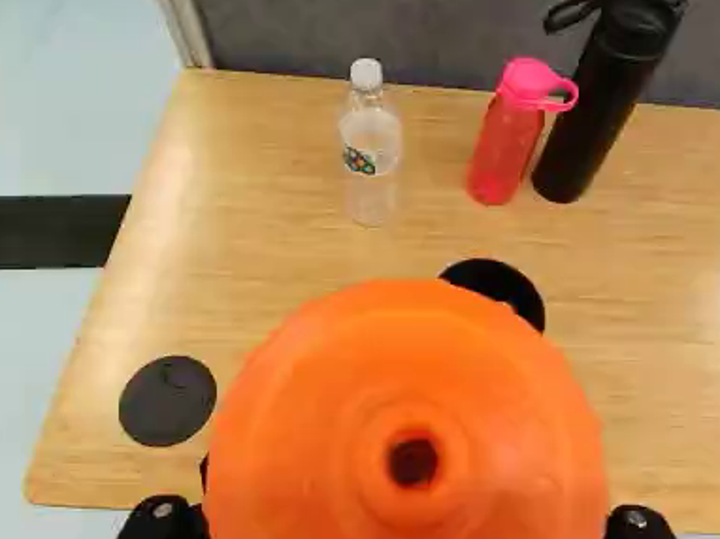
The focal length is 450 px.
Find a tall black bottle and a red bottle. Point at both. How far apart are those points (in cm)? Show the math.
Tall black bottle: pixel (604, 97), depth ≈ 46.1 cm
Red bottle: pixel (507, 144), depth ≈ 50.8 cm
Offset across the image ≈ 9.4 cm
Depth offset = 50.8 − 46.1 = 4.7 cm
Total distance = √(offset across the image² + depth offset²) = √(9.4² + 4.7²) = 10.5 cm
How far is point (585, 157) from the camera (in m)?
0.532
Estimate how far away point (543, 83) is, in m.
0.454
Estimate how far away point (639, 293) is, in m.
0.548
